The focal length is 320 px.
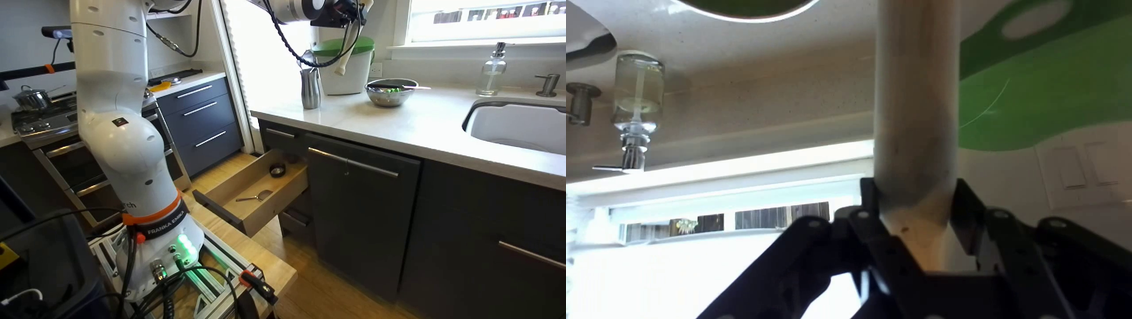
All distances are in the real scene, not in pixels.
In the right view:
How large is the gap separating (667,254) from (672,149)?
21.1 cm

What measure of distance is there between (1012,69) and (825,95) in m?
0.401

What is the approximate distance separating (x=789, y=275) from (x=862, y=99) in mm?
510

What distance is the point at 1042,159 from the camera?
0.513m

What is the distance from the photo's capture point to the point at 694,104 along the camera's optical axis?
64.8 centimetres

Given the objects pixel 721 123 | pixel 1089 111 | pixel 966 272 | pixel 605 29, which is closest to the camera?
pixel 966 272

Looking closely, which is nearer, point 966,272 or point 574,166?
point 966,272

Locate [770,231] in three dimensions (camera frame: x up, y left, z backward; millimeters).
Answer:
(-135, 154, -616)

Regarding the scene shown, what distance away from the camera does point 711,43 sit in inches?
20.91

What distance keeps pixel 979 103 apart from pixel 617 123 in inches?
21.08

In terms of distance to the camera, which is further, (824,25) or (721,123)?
(721,123)

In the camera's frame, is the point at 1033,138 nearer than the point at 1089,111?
No

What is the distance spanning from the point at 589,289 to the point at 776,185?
443 mm

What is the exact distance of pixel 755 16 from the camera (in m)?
0.361

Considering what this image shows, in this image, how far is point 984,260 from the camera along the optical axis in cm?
11.6

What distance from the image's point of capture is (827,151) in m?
0.586

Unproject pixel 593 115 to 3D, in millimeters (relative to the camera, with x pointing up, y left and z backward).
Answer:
(95, 541, -682)

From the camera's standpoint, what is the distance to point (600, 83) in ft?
1.979

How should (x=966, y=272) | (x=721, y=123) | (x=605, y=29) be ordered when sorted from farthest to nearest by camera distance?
(x=721, y=123) > (x=605, y=29) > (x=966, y=272)

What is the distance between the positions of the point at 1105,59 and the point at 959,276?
215 mm

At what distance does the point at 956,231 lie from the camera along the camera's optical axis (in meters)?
0.152

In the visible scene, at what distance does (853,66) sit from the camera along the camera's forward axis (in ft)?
1.965

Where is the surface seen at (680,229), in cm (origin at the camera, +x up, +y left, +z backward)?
(-15.8, 38.7, -73.6)
